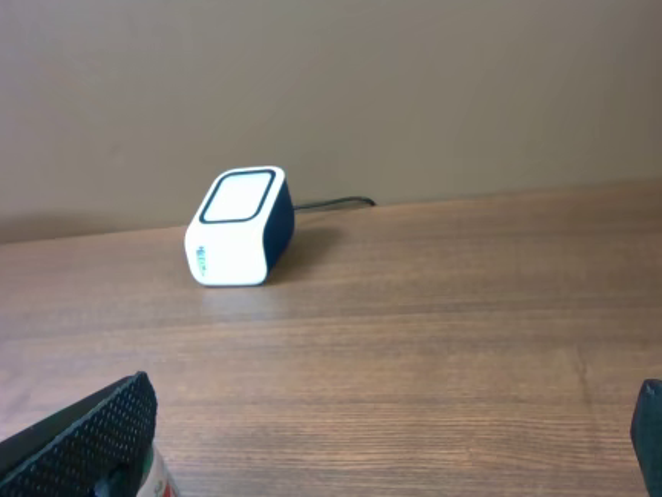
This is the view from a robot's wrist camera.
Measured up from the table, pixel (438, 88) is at 14 centimetres.
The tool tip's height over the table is 19 centimetres.
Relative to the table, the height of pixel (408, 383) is 0 centimetres.
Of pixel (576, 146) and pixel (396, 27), pixel (576, 146) is lower.
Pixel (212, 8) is 26 centimetres above the table.
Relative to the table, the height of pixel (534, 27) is 19 centimetres.
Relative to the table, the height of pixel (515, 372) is 0 centimetres.
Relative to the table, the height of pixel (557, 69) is 14 centimetres.
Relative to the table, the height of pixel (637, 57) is 15 centimetres.
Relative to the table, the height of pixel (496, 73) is 15 centimetres.
